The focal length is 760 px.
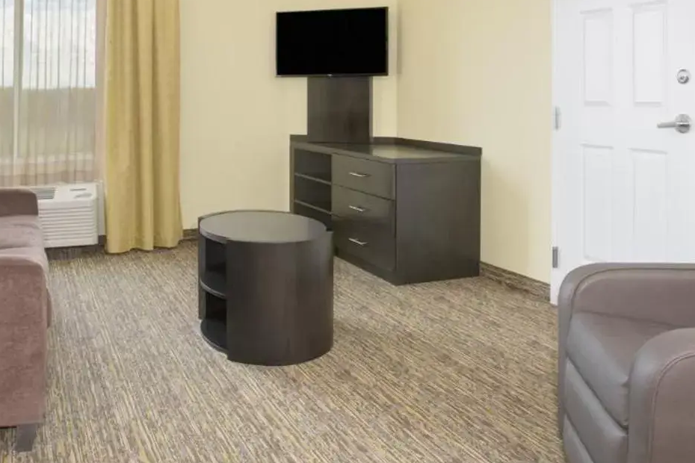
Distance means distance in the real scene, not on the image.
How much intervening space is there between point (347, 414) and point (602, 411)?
3.70ft

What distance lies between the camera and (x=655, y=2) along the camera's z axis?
11.2ft

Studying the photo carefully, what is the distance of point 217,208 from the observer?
592cm

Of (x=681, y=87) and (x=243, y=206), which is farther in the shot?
(x=243, y=206)

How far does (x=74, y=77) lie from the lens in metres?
5.32

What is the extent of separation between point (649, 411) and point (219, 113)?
4688 mm

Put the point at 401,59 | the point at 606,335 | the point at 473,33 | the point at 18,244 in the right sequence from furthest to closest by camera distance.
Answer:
the point at 401,59
the point at 473,33
the point at 18,244
the point at 606,335

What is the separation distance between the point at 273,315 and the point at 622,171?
1830mm

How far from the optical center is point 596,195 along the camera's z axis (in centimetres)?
386

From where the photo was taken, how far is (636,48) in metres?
3.52

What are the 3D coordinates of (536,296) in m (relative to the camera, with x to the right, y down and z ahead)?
(1.08, 0.36, 4.36)

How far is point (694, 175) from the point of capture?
3296mm

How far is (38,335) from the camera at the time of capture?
243cm

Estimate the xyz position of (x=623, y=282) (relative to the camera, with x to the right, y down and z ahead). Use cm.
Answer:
(83, 15, 228)

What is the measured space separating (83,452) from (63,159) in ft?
10.9

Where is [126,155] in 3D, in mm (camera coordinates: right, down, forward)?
(-1545, -544, 5367)

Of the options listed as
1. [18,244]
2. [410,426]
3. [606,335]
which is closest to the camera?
[606,335]

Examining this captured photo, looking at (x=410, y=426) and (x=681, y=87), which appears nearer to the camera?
(x=410, y=426)

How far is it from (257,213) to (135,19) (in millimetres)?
2190

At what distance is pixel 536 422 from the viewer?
8.83 feet

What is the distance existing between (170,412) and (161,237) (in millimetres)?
2930

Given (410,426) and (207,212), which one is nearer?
(410,426)

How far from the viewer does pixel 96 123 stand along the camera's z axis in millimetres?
5434
